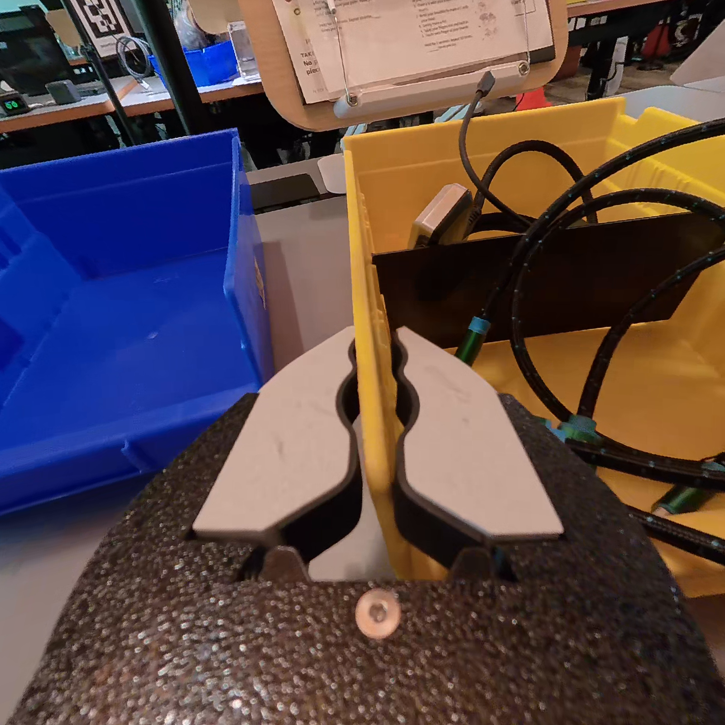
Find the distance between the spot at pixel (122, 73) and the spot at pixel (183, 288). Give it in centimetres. Looks like 249.7 cm.
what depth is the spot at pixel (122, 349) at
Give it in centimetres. That's 29.5 cm.
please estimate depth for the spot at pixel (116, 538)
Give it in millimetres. Close to 64 mm.
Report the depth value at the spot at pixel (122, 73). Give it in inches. Roughly 79.7 in from the viewpoint.
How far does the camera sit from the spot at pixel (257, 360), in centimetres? Maybe 17.1 cm.
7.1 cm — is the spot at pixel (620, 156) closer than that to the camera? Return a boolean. false
